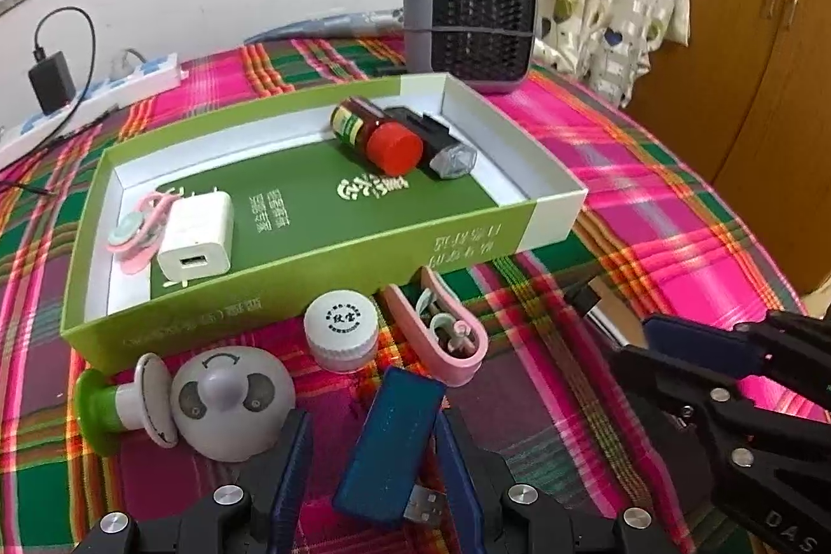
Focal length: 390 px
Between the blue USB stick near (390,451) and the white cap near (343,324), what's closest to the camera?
blue USB stick
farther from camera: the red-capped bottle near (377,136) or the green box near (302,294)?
red-capped bottle
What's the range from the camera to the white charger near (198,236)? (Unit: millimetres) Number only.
158
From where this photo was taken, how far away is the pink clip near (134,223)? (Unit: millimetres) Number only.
163
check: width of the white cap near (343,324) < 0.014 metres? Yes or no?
No
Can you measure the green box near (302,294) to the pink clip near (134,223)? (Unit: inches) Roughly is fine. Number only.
4
